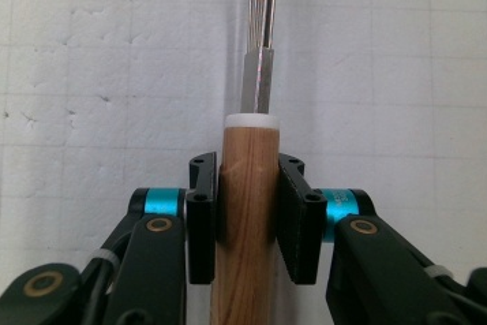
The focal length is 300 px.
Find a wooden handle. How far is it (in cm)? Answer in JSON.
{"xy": [242, 290], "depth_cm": 8.0}
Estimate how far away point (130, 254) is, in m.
0.058
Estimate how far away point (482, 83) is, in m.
0.116
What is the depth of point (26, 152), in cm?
11.3
